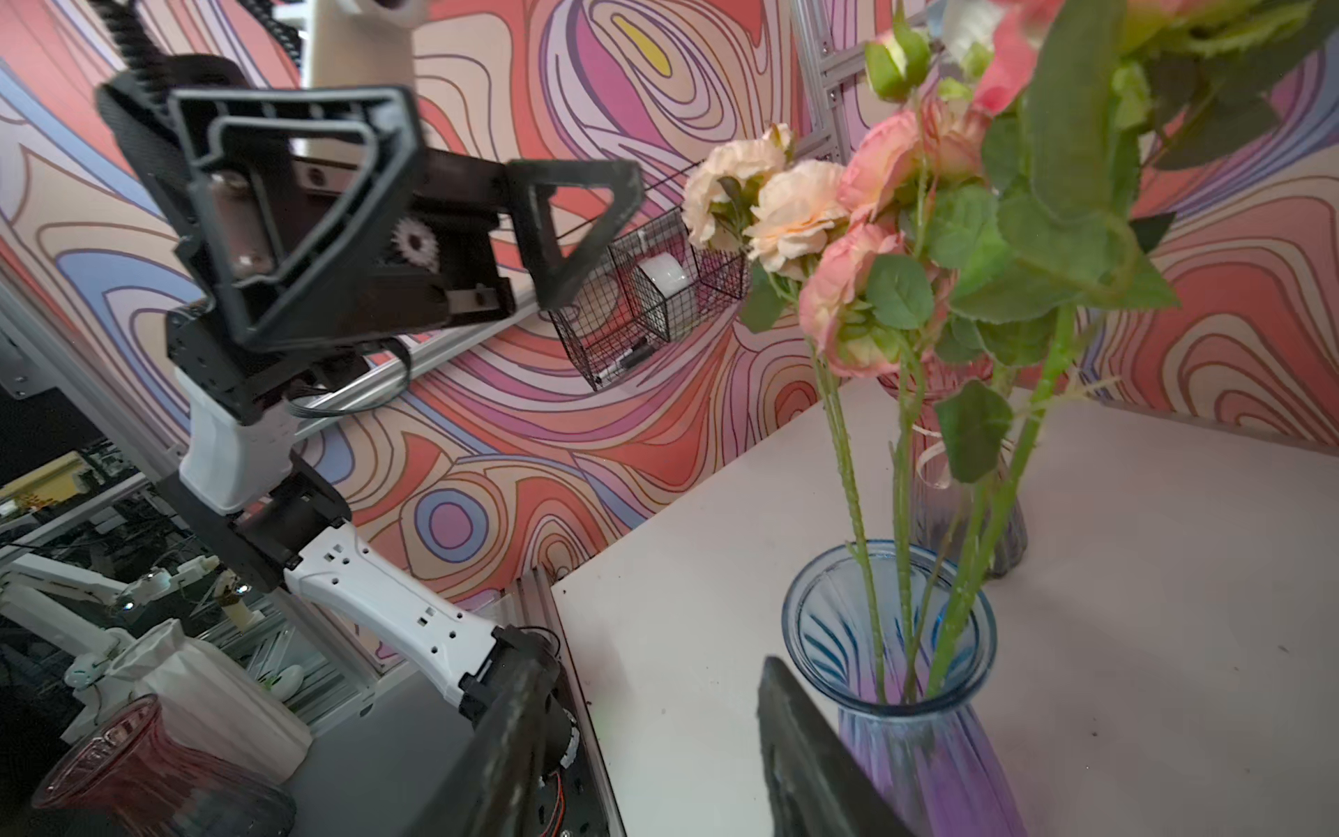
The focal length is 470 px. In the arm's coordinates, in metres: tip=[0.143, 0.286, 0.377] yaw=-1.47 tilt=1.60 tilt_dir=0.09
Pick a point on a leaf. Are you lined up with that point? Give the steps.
Leaf: at (973, 413)
Going straight down, the gripper lands: below the picture
Gap right in the picture ~ 0.112 m
Gap up in the picture ~ 0.076 m
Picture right, in the arm's axes = (cos(yaw), sin(yaw)) = (cos(-1.47), sin(-1.47)) = (0.101, -0.995)
Picture up, in the arm's axes = (-sin(yaw), cos(yaw)) = (0.995, 0.101)
Move = gap right * picture right + gap up * picture up = 0.112 * (0.101, -0.995) + 0.076 * (0.995, 0.101) = (0.087, -0.104) m
New position = tip + move = (0.143, 0.286) + (0.087, -0.104) = (0.230, 0.182) m
Length of the move = sqrt(0.087**2 + (-0.104)**2) = 0.136 m
Lined up (within 0.02 m)? 0.136 >= 0.02, so no
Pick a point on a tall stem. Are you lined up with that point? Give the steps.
Tall stem: at (825, 379)
Going straight down, the gripper lands: below the picture
Gap right in the picture ~ 0.103 m
Gap up in the picture ~ 0.207 m
Picture right, in the arm's axes = (cos(yaw), sin(yaw)) = (cos(-1.47), sin(-1.47)) = (0.101, -0.995)
Picture up, in the arm's axes = (-sin(yaw), cos(yaw)) = (0.995, 0.101)
Move = gap right * picture right + gap up * picture up = 0.103 * (0.101, -0.995) + 0.207 * (0.995, 0.101) = (0.216, -0.082) m
New position = tip + move = (0.143, 0.286) + (0.216, -0.082) = (0.359, 0.204) m
Length of the move = sqrt(0.216**2 + (-0.082)**2) = 0.231 m
Lined up (within 0.02 m)? 0.231 >= 0.02, so no
